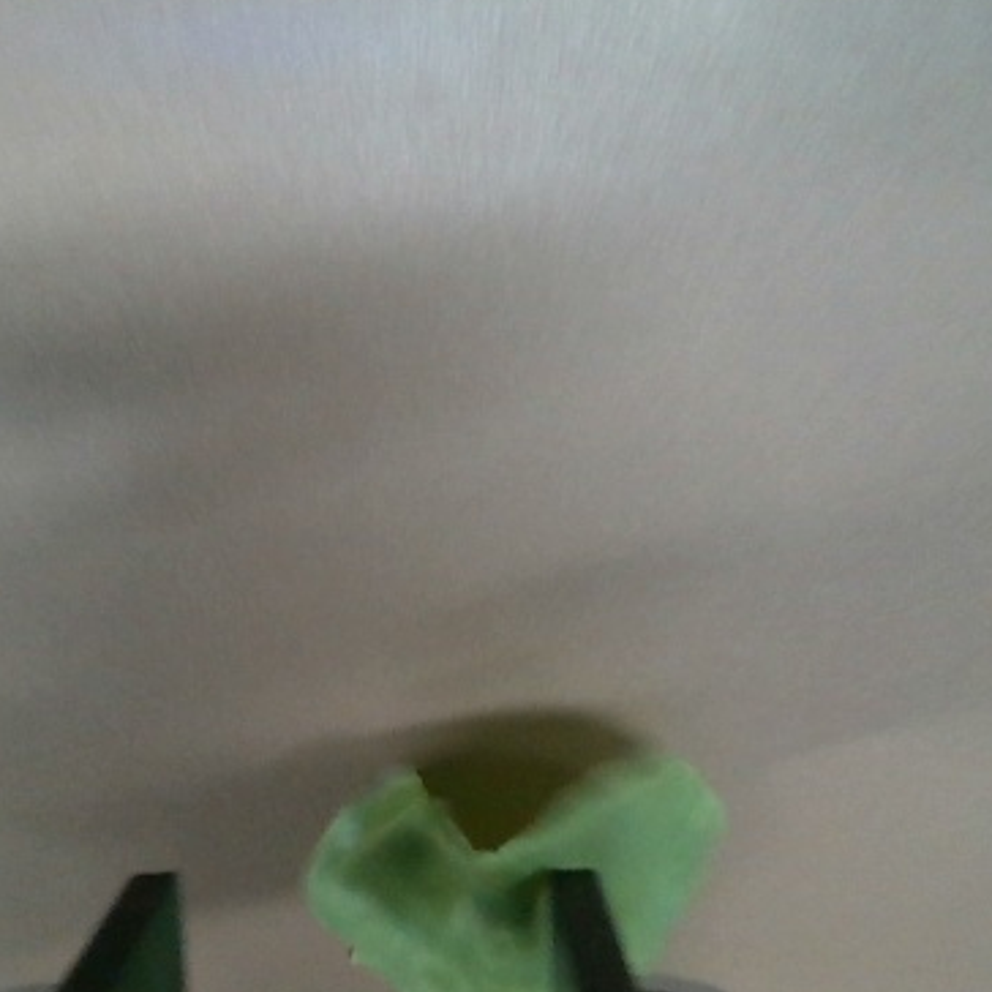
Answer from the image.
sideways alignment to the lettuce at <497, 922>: 21 mm to the right
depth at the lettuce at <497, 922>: 165 mm
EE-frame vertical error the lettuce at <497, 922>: 2 mm down
